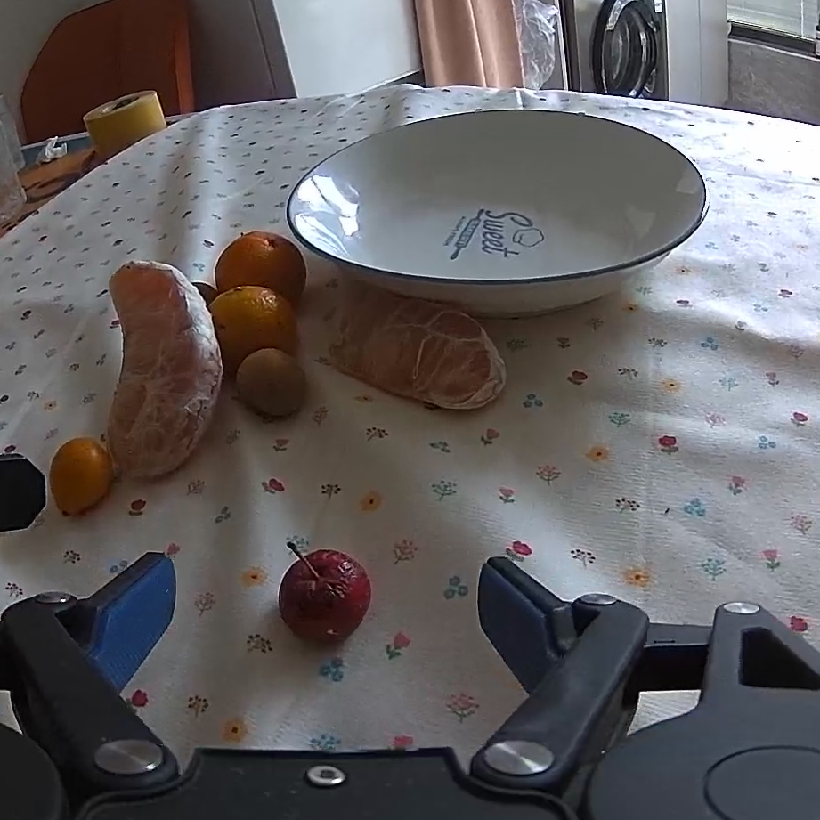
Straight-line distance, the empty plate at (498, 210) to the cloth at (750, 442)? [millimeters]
194 millimeters.
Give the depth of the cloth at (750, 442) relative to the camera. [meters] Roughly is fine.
0.20 meters.
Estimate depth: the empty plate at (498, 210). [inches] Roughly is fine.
13 inches.
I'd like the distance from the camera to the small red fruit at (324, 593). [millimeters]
173 millimeters.
